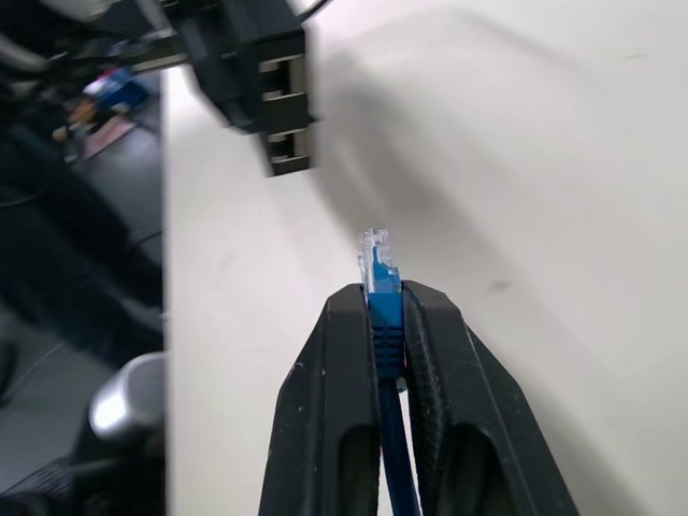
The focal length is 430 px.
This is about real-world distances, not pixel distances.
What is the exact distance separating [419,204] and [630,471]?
0.133 metres

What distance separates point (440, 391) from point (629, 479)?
0.101 metres

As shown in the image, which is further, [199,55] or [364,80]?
[364,80]

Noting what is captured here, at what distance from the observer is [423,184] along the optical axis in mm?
217

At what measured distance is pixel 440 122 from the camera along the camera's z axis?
0.774 ft

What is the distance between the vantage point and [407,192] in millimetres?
218

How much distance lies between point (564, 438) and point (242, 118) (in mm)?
151

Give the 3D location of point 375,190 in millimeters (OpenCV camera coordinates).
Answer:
(20, -36, 227)

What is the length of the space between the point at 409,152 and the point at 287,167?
9.0 cm

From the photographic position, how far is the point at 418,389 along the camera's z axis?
0.071 metres

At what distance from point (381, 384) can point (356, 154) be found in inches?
7.28

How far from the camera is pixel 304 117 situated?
0.471ft

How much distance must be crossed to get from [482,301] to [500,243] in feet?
0.094

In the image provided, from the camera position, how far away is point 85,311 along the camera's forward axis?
0.941 metres

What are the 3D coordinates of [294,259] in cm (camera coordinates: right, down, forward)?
(-2.3, 0.1, 22.2)

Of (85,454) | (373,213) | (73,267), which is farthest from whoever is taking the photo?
(73,267)

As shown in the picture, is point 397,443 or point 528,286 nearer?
point 397,443

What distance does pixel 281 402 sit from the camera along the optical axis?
0.066m

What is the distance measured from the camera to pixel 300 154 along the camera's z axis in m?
0.162

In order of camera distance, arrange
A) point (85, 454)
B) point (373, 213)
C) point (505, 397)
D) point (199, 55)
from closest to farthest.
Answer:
point (505, 397) < point (199, 55) < point (373, 213) < point (85, 454)

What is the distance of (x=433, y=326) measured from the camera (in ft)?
0.243

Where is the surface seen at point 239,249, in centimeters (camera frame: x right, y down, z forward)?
(-5.7, -0.4, 24.3)

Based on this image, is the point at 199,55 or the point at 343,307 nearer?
the point at 343,307
